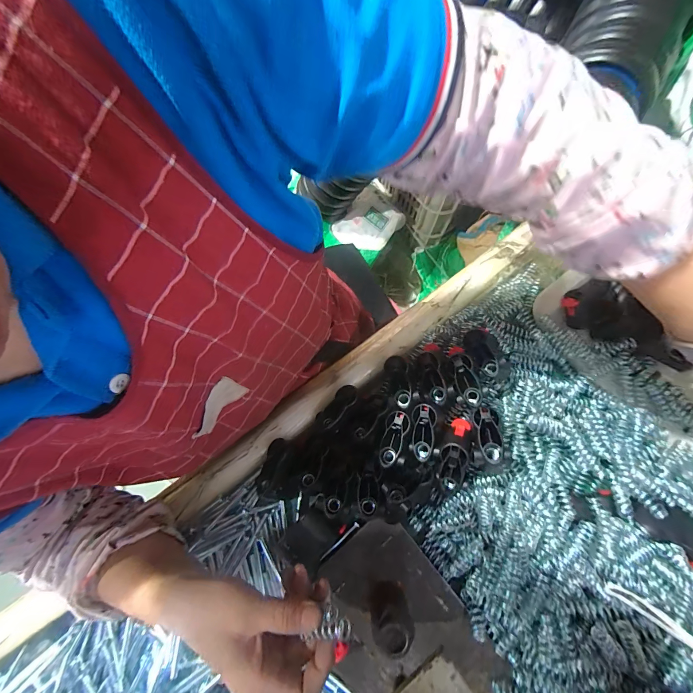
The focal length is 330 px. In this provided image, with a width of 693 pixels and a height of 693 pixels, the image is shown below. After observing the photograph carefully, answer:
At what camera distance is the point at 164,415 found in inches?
9.52

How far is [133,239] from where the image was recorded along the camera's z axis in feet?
0.548

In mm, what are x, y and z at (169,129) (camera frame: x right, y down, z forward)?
(-85, -104, 157)

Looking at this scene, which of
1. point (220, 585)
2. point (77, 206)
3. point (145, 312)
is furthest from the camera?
point (220, 585)

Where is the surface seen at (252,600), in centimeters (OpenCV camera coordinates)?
(-7.2, 19.5, 25.1)

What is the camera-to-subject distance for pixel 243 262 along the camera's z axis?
23.2 centimetres

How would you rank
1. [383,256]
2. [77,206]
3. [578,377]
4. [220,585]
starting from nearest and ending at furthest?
[77,206], [220,585], [578,377], [383,256]

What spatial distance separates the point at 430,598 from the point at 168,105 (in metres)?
0.466

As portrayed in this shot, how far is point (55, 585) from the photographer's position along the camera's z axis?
11.80 inches

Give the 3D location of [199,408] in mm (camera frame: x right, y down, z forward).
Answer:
(-128, 54, 286)

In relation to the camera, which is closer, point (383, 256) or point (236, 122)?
point (236, 122)

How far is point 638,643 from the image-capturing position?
309mm

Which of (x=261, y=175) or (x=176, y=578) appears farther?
(x=176, y=578)

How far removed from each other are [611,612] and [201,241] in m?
0.484

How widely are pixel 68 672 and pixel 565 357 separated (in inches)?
25.49

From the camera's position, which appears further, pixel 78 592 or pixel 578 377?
pixel 578 377

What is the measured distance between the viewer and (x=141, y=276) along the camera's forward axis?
0.180 m

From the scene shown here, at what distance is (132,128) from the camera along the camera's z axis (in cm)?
15.0

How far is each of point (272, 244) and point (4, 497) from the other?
24.4 centimetres

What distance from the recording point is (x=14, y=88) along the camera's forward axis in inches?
4.92

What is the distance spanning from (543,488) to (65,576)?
0.485m

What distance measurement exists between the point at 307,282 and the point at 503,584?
0.367m

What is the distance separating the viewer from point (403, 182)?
24.1 cm
